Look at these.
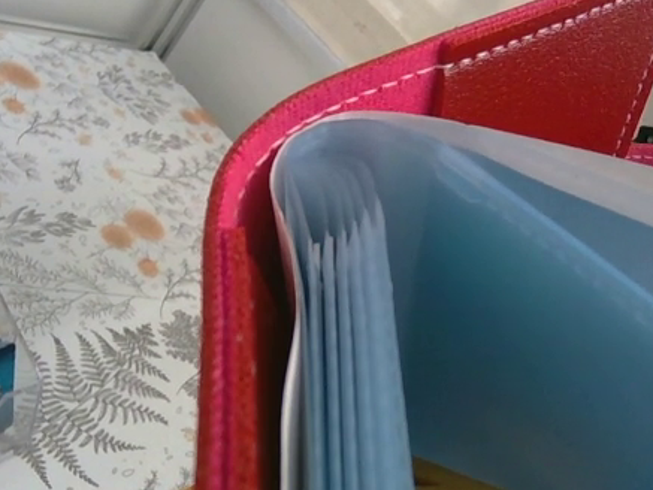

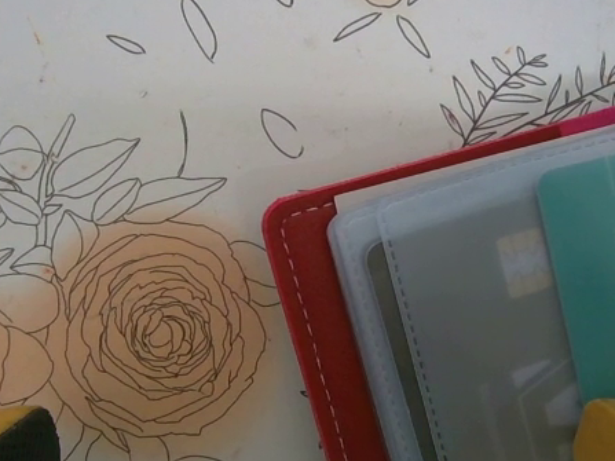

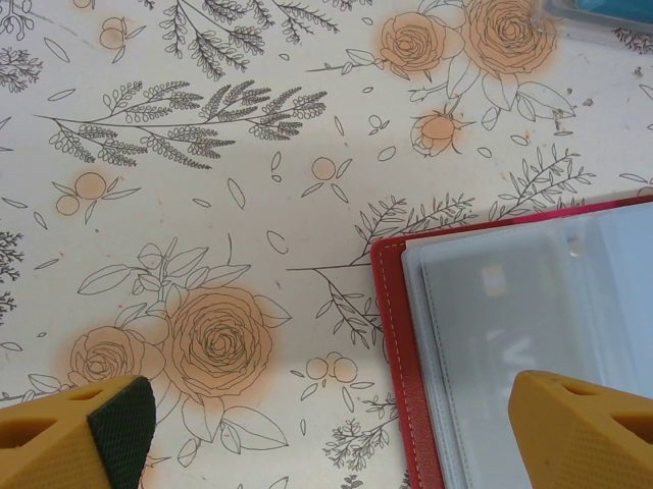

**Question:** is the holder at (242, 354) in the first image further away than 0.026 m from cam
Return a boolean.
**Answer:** true

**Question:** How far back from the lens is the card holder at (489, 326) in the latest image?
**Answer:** 0.143 m

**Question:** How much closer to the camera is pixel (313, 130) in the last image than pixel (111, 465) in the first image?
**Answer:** 0.206 m

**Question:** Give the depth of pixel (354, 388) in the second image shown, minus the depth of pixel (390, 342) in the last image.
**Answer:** -0.052 m

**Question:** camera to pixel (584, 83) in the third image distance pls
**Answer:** 0.166 m

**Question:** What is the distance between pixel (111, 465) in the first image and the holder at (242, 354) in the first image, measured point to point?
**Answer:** 0.356 m

